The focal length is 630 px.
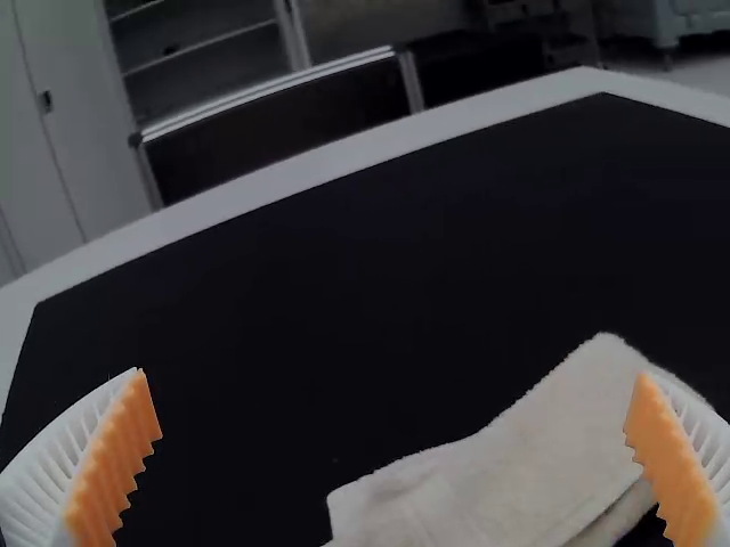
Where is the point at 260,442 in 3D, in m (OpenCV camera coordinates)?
(-0.096, 0.111, 0.420)

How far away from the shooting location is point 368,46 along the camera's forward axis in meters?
4.053

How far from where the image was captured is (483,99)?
3.818 ft

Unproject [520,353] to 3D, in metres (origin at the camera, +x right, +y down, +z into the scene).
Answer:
(0.088, 0.050, 0.443)

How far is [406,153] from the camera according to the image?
922mm

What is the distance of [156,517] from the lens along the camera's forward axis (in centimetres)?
36.9

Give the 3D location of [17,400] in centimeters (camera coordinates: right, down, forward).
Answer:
(-41.3, 12.6, 55.0)

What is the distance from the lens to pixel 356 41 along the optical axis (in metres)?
4.011

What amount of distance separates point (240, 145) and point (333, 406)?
4.356 ft

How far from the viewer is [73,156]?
3.129m

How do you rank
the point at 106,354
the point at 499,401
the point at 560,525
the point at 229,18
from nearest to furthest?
the point at 560,525
the point at 499,401
the point at 106,354
the point at 229,18

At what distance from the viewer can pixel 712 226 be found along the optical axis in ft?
1.736

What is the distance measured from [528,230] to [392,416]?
0.273 meters

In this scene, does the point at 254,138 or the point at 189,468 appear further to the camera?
the point at 254,138

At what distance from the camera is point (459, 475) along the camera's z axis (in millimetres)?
320

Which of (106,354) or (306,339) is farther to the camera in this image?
(106,354)

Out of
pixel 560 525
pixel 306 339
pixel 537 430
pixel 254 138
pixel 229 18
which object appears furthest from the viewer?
pixel 229 18

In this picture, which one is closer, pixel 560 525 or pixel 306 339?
pixel 560 525

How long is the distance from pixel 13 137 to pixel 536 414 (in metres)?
3.630

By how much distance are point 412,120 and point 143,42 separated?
2.937m

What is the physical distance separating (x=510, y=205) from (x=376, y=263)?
0.164 metres

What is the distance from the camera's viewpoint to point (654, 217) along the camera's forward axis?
1.877ft

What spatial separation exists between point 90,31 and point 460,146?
115.12 inches
